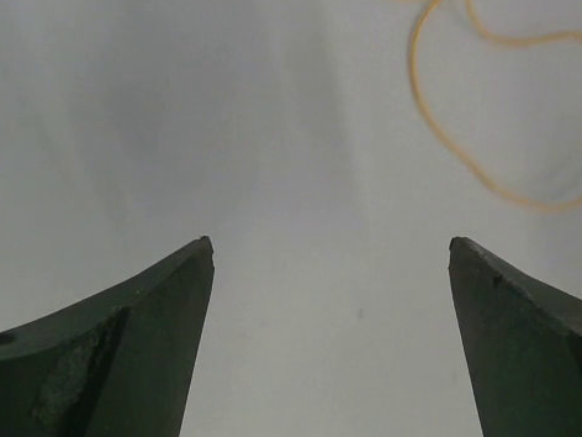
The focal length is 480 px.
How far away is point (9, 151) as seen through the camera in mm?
242

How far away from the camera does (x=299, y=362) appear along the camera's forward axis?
28.7 centimetres

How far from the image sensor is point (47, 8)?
0.233m

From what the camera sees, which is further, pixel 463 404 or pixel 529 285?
pixel 463 404

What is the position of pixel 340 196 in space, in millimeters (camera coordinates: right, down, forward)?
(29, -12, 273)

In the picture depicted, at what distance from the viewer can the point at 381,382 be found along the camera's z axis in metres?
0.299

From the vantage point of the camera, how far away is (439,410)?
1.016 ft

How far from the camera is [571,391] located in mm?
72

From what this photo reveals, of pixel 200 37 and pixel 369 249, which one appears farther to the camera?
pixel 369 249

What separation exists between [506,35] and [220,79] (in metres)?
0.171

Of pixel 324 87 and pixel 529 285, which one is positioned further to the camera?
pixel 324 87

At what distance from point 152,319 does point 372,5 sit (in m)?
0.218

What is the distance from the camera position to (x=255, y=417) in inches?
11.36

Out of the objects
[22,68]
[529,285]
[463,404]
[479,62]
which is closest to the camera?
[529,285]

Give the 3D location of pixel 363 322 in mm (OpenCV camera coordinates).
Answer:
(44, 62, 289)

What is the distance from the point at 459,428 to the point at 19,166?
0.990ft

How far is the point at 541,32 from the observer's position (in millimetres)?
276

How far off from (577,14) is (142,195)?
11.04 inches

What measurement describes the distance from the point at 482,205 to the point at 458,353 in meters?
0.097

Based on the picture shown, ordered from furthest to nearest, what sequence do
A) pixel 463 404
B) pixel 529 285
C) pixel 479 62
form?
pixel 463 404 > pixel 479 62 > pixel 529 285

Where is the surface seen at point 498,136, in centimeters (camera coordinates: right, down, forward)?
(12.7, -5.0, 28.3)

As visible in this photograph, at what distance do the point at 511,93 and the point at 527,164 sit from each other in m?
0.046

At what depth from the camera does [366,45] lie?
0.261 meters
